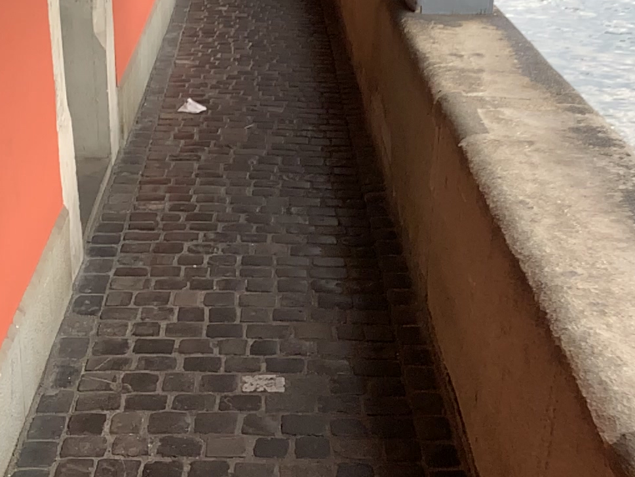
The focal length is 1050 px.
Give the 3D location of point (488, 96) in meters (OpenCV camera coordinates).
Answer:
(0.47, -0.39, 2.87)

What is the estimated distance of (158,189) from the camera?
3938 millimetres

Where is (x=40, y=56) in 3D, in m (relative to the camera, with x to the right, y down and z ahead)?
(-0.70, -0.46, 2.65)

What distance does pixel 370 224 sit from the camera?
365 centimetres

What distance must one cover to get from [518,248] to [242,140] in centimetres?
267

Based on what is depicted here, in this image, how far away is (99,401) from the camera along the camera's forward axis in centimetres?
254

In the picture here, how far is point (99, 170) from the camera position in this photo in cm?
396

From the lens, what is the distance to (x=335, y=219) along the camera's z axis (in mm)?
3703

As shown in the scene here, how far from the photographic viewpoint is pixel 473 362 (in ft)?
7.36

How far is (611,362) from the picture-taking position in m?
1.57

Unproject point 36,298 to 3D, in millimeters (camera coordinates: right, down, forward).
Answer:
(-692, 147, 2583)

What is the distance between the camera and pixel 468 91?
2925 mm

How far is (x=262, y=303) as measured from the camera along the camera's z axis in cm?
308
